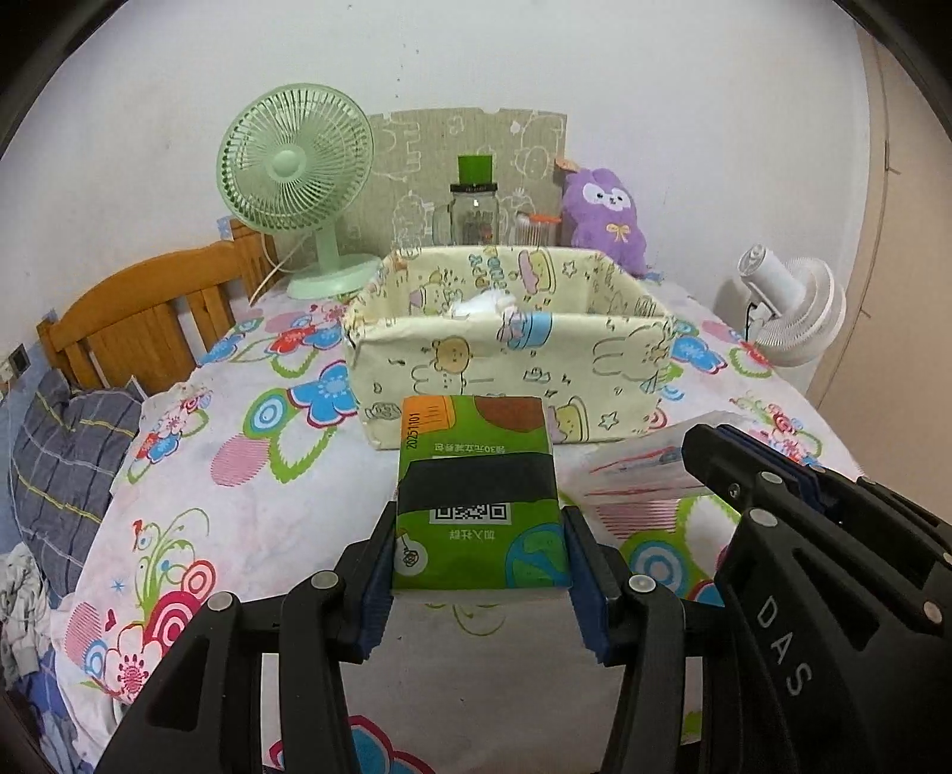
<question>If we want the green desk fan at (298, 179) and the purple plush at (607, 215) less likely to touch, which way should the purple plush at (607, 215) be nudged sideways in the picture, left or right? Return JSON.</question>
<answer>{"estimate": "right"}</answer>
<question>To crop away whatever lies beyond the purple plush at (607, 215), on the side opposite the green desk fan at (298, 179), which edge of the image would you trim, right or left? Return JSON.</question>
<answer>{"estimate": "right"}</answer>
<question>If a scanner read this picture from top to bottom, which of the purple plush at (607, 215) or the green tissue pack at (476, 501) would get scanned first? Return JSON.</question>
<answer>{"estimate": "the purple plush"}</answer>
